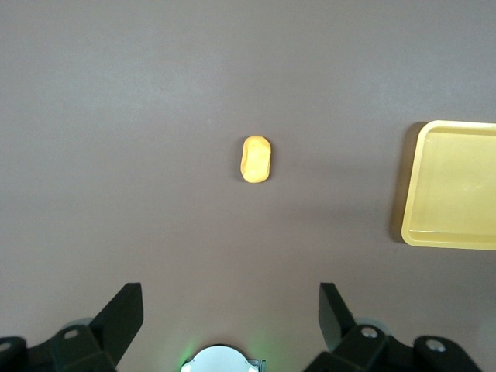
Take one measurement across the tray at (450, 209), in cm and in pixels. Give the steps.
Physical size ≈ 25.4 cm
Edges: (448, 247), (454, 122)
Size in the image = √((454 − 448)² + (247 − 122)²) = 125 px
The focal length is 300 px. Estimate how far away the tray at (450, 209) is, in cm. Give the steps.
Distance = focal length × physical size / size in the image = 300 × 25.4 / 125 = 61.0 cm
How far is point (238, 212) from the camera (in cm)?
61.9
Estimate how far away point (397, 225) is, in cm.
62.2
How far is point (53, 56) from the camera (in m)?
0.56
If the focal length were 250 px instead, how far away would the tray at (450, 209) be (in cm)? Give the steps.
Distance = focal length × physical size / size in the image = 250 × 25.4 / 125 = 50.8 cm
